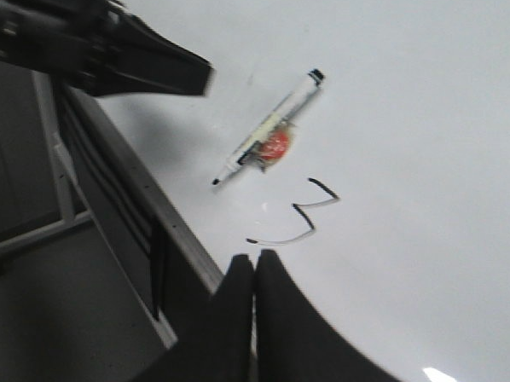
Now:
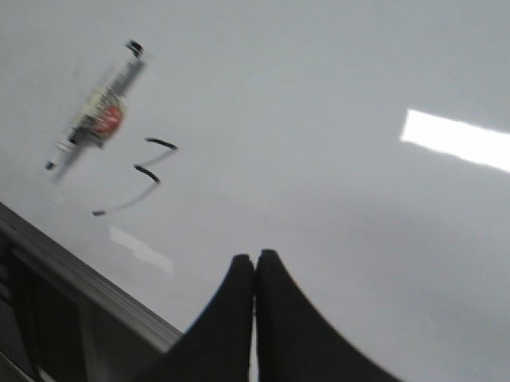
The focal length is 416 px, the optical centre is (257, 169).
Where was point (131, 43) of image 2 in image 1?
[314, 72]
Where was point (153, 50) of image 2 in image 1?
[335, 77]
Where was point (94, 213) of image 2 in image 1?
[247, 240]
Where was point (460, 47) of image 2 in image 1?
out of view
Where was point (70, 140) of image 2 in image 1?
[238, 162]
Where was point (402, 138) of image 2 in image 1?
out of view
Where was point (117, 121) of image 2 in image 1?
[283, 150]
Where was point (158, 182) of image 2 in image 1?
[313, 230]
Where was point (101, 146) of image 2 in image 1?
[263, 170]
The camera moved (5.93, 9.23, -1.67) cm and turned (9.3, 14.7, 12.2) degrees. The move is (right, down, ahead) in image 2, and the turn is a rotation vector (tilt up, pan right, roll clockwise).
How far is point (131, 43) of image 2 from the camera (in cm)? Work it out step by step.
Match in image 1: (314, 72)
Lens distortion: small
Corrected for the turn = (314, 72) rotated by (-9.3, -14.7, -12.2) degrees = (193, 143)
Disparity in y = 143 - 43 = 100 px
Pixels from centre = 143 - 169 = -26 px
Depth = (focal length * move down - pixels from centre * move ahead) / disparity = (416 * 9.23 - (-26) * (-1.67)) / 100 = (3839.68 - 43.42) / 100 = 3796.26 / 100 = 38.0 cm
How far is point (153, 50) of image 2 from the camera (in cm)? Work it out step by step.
Match in image 1: (335, 77)
Lens distortion: small
Corrected for the turn = (335, 77) rotated by (-9.3, -14.7, -12.2) degrees = (214, 144)
Disparity in y = 144 - 50 = 94 px
Pixels from centre = 144 - 169 = -25 px
Depth = (focal length * move down - pixels from centre * move ahead) / disparity = (416 * 9.23 - (-25) * (-1.67)) / 94 = (3839.68 - 41.75) / 94 = 3797.93 / 94 = 40.4 cm
